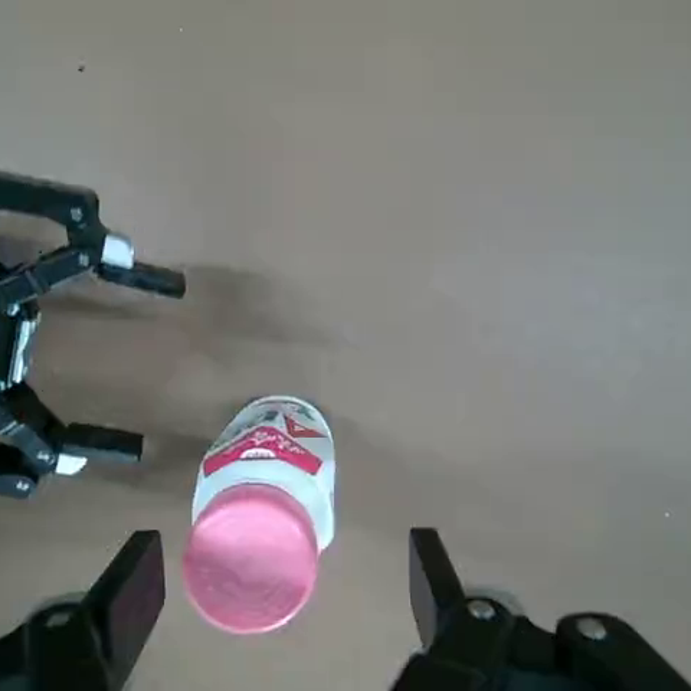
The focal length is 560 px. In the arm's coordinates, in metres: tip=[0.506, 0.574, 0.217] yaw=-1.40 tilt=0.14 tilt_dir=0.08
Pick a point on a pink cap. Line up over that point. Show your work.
Pink cap: at (252, 546)
Where the gripper would land: (289, 543)
Offset right in the picture ~ -0.010 m
Offset up in the picture ~ 0.002 m
Picture right, in the arm's axes = (cos(yaw), sin(yaw)) = (cos(-1.40), sin(-1.40)) = (0.170, -0.985)
Picture up, in the arm's axes = (-sin(yaw), cos(yaw)) = (0.985, 0.170)
Move = offset right * picture right + offset up * picture up = -0.010 * (0.170, -0.985) + 0.002 * (0.985, 0.170) = (0.000, 0.010) m
Goal = tip + move = (0.506, 0.574) + (0.000, 0.010) = (0.506, 0.584) m
Length of the move = sqrt(0.000**2 + 0.010**2) = 0.010 m
Lined up before the move (within 0.02 m)? 0.010 < 0.02, so yes
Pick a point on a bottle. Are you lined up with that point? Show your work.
Bottle: at (262, 518)
Where the gripper would land: (289, 543)
Offset right in the picture ~ -0.007 m
Offset up in the picture ~ 0.008 m
Picture right, in the arm's axes = (cos(yaw), sin(yaw)) = (cos(-1.40), sin(-1.40)) = (0.170, -0.985)
Picture up, in the arm's axes = (-sin(yaw), cos(yaw)) = (0.985, 0.170)
Move = offset right * picture right + offset up * picture up = -0.007 * (0.170, -0.985) + 0.008 * (0.985, 0.170) = (0.007, 0.008) m
Goal = tip + move = (0.506, 0.574) + (0.007, 0.008) = (0.513, 0.582) m
Length of the move = sqrt(0.007**2 + 0.008**2) = 0.011 m
Lined up (within 0.02 m)? 0.011 < 0.02, so yes
